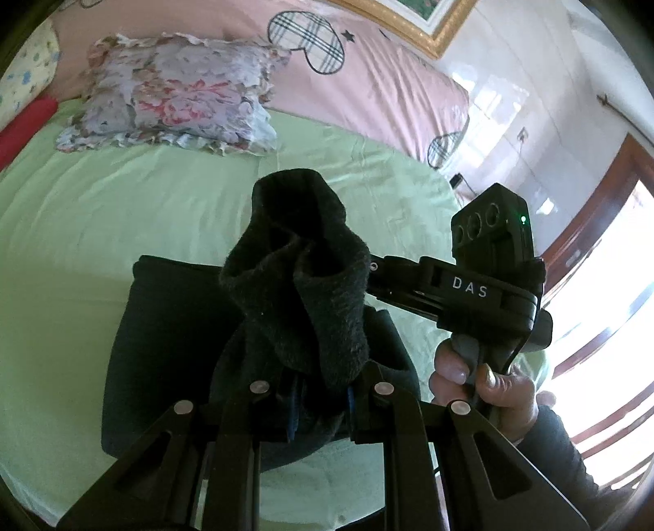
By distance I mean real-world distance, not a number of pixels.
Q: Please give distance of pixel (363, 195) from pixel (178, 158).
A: 35.8 cm
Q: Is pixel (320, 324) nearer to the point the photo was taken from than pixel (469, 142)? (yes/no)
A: yes
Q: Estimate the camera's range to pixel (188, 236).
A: 27.7 cm
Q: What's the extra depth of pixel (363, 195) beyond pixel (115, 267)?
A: 28.0 cm
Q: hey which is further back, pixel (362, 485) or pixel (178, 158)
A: pixel (178, 158)
